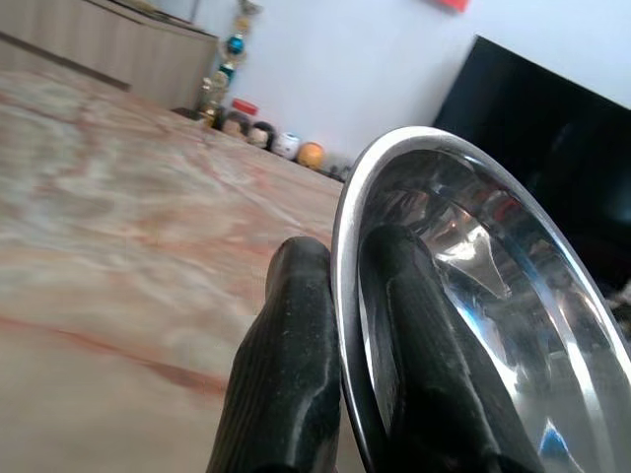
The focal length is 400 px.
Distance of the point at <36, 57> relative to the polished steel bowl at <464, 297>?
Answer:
The distance of the polished steel bowl at <464, 297> from the point at <36, 57> is about 119.1 centimetres.
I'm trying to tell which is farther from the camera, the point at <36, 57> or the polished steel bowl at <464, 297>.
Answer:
In this photo, of the point at <36, 57> and the polished steel bowl at <464, 297>, the more distant one is the point at <36, 57>.
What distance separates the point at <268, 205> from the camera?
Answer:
The point at <268, 205> sits 62.0 centimetres from the camera.
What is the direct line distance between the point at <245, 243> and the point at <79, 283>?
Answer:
The segment joining the point at <245, 243> and the point at <79, 283> has a length of 19.7 centimetres.
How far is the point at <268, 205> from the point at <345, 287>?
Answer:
distance from the point at <268, 205> to the point at <345, 287> is roughly 55.4 centimetres
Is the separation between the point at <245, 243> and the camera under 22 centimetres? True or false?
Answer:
false
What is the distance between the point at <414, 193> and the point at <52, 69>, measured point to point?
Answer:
distance from the point at <414, 193> to the point at <52, 69> is roughly 114.3 centimetres
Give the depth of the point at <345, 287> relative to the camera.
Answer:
Judging by eye, the point at <345, 287> is 7.5 centimetres from the camera.
